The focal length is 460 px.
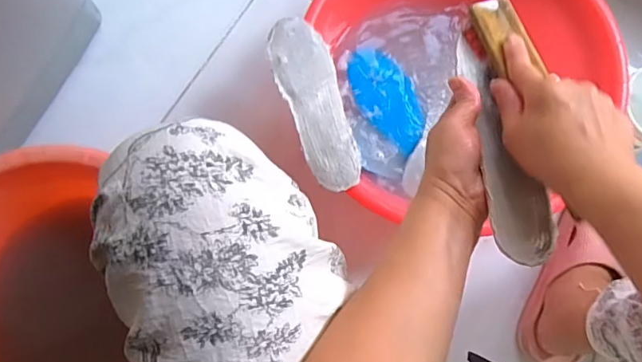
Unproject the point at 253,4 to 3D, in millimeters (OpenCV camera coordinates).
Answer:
(-118, -304, 772)

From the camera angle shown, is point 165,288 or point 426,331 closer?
point 165,288

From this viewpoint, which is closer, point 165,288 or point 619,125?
point 165,288

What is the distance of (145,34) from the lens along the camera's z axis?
0.789 meters

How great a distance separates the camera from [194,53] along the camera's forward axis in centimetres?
86.2

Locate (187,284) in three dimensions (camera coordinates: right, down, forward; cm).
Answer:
(-7.6, 5.8, 25.4)

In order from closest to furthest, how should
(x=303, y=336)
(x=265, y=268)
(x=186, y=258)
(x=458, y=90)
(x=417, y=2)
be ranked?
(x=186, y=258) < (x=265, y=268) < (x=303, y=336) < (x=458, y=90) < (x=417, y=2)

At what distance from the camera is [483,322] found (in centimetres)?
68.9

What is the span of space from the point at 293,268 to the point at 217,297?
58 millimetres

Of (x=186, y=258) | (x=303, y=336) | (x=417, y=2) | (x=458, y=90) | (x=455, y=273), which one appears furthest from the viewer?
(x=417, y=2)

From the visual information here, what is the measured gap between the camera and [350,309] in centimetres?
33.3

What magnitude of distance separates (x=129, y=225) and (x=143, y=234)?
0.40 inches

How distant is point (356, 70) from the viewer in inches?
26.88

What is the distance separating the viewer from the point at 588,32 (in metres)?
0.611

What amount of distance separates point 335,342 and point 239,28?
60.4 centimetres

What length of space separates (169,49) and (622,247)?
2.497 ft

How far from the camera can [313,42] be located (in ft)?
1.924

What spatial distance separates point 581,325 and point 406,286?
374mm

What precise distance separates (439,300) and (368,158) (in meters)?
0.354

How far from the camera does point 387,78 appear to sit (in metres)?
0.683

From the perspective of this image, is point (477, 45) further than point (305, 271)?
Yes

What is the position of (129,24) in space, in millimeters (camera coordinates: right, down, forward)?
(-332, -272, 764)

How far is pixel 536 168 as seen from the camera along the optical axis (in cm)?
35.8
